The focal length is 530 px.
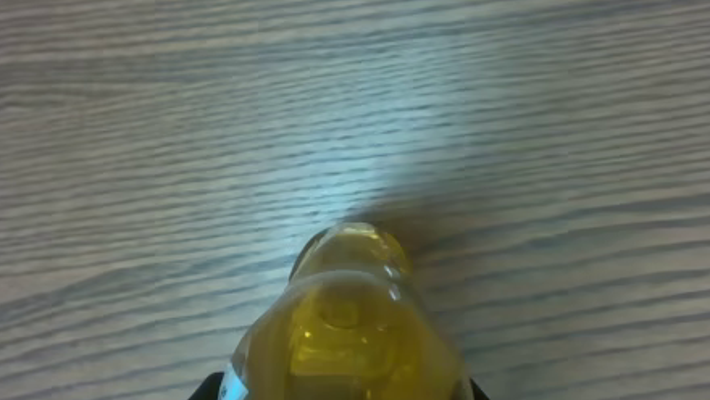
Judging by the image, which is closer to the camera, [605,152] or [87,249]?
[605,152]

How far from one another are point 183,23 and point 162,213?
8.6 centimetres

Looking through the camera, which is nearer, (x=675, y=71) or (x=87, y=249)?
(x=675, y=71)

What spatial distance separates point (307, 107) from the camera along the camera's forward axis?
0.750ft

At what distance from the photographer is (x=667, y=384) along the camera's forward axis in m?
0.216

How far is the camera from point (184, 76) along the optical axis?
23.4 centimetres

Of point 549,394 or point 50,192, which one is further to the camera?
point 50,192

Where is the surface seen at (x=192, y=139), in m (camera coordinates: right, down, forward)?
(-0.072, -0.027, 0.234)

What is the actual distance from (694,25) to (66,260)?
0.292 metres

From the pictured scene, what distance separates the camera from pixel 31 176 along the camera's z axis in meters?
0.243

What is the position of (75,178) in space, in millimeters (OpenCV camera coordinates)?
(-129, -10, 241)

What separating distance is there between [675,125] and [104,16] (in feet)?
0.825

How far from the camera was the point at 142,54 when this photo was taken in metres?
0.236

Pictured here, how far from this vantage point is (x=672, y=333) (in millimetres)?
215

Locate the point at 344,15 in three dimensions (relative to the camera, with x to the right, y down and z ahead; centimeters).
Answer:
(-0.5, -7.9, 22.6)

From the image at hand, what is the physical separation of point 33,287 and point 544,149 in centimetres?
24.1

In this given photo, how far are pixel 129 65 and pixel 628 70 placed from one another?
21.5 centimetres

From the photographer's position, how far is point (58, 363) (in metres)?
0.245

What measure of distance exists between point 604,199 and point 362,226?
0.334ft

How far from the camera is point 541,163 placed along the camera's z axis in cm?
21.9

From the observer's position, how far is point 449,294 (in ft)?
0.737
